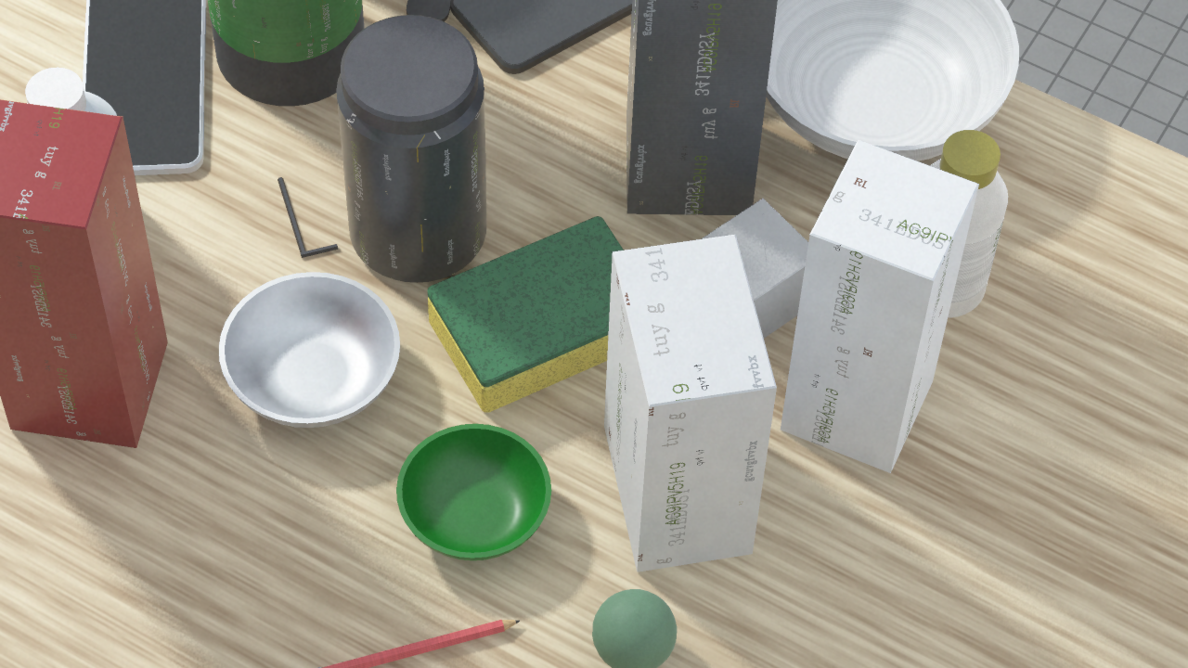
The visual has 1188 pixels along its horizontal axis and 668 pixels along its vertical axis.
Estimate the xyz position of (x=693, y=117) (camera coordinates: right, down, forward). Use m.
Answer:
(0.054, -0.117, 1.459)

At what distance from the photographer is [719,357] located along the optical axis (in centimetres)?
128.6

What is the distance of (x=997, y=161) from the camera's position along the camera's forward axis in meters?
1.411

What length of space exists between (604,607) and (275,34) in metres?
0.390

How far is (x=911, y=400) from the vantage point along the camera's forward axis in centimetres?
140.6

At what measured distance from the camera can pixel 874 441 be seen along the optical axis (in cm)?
142.5

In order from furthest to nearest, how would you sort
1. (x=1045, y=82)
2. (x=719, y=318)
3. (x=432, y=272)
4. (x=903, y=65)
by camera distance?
(x=1045, y=82) > (x=903, y=65) > (x=432, y=272) > (x=719, y=318)

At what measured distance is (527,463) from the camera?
1422mm

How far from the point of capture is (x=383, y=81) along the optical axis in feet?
4.574

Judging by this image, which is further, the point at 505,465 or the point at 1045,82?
the point at 1045,82

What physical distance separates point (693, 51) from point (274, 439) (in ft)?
0.997

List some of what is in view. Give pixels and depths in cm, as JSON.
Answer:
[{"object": "jar", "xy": [413, 147], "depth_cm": 139.6}]

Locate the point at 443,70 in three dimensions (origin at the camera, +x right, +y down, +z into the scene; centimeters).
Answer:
(-7.8, -13.6, 139.9)

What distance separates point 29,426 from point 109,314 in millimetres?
130

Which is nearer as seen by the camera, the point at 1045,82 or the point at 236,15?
the point at 236,15

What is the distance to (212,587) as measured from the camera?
139.7 cm

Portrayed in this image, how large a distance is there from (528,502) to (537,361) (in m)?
0.077

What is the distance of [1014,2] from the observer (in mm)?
2459
